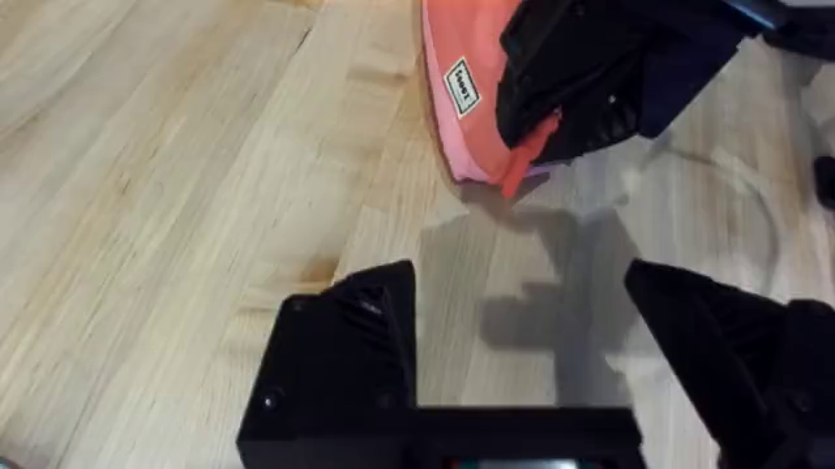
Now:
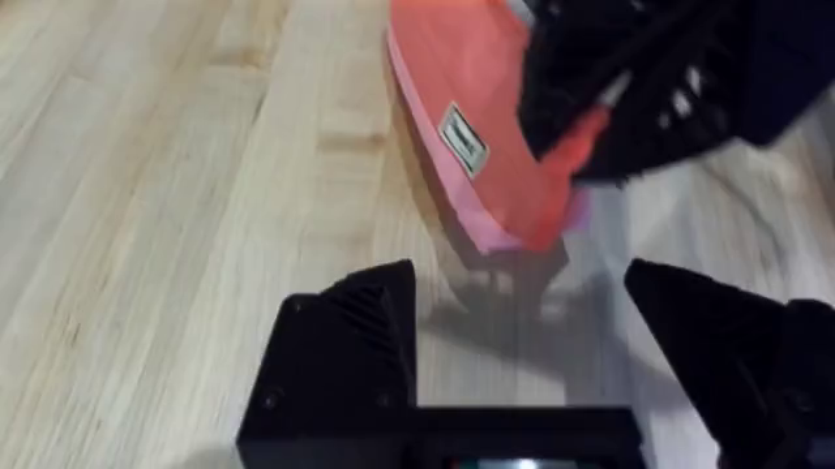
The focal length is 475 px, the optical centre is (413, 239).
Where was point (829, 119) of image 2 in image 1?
[818, 117]
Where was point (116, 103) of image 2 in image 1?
[186, 18]
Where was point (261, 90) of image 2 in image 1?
[308, 24]
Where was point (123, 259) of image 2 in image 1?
[173, 137]
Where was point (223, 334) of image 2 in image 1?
[245, 205]
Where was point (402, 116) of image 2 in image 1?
[425, 61]
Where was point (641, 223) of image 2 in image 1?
[622, 176]
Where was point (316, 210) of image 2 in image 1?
[338, 124]
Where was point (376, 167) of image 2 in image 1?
[395, 98]
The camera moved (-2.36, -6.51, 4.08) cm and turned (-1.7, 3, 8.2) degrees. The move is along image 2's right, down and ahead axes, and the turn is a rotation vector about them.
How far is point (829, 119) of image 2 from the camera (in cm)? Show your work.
In image 1: (818, 117)
Lens distortion: small
Corrected for the turn = (818, 117) rotated by (1.7, -3, -8.2) degrees = (759, 54)
Shift in x = 759 - 829 = -70 px
Pixels from centre = 759 - 413 = 346 px
Depth = (focal length · move right - pixels from centre · move ahead) / shift = (475 · (-2.36) - 346 · 4.08) / (-70) = (-1121 - 1411.68) / (-70) = -2532.68 / (-70) = 36.2 cm
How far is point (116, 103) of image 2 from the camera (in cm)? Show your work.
In image 1: (186, 18)
Lens distortion: small
Corrected for the turn = (186, 18) rotated by (1.7, -3, -8.2) degrees = (119, 32)
Shift in y = 32 - 103 = -71 px
Pixels from centre = 32 - 239 = -207 px
Depth = (focal length · move down - pixels from centre · move ahead) / shift = (475 · (-6.51) - (-207) · 4.08) / (-71) = (-3092.25 - (-844.56)) / (-71) = -2247.69 / (-71) = 31.7 cm
